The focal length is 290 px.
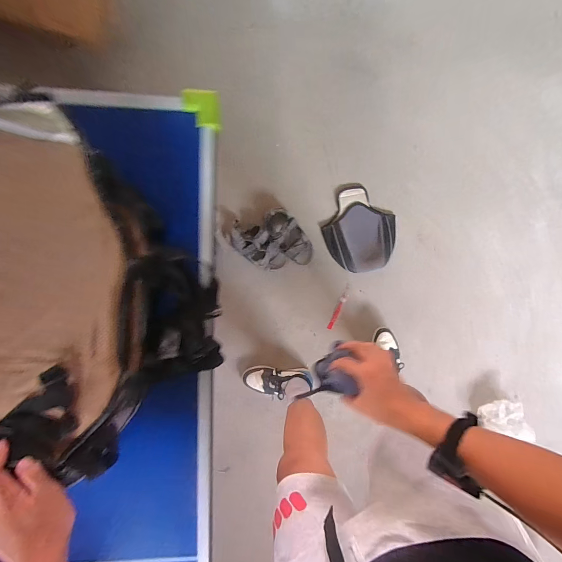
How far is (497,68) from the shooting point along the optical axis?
125.5 centimetres

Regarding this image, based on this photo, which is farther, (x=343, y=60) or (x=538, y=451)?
(x=343, y=60)

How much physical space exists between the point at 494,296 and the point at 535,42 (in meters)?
1.093

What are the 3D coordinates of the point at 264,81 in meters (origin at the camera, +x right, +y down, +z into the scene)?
(-0.066, -0.797, 1.164)

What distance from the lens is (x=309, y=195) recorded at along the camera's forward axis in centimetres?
121.5

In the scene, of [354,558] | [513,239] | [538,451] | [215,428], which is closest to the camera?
[538,451]

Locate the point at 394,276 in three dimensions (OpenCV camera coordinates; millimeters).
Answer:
(465, -20, 1198)

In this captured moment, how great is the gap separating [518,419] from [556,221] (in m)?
0.835

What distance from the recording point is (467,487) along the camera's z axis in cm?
39.4

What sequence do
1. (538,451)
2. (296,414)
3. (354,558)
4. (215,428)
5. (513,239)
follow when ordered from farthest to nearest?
(513,239) > (215,428) > (296,414) > (354,558) > (538,451)

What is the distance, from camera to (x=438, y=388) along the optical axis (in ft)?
4.061

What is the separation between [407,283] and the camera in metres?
1.210

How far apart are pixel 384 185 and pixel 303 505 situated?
1.158 meters

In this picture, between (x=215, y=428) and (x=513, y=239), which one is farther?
(x=513, y=239)

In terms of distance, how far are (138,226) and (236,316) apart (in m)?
0.740

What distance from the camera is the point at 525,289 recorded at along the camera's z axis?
1.229m

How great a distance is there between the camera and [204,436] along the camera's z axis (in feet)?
1.558

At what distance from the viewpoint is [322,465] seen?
72.4 centimetres

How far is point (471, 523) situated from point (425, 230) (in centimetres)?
103.3

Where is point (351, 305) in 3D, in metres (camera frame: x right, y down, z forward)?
(0.289, 0.099, 1.190)

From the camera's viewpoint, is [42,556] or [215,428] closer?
[42,556]

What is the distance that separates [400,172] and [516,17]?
81.1 centimetres

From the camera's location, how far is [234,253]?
3.631 feet
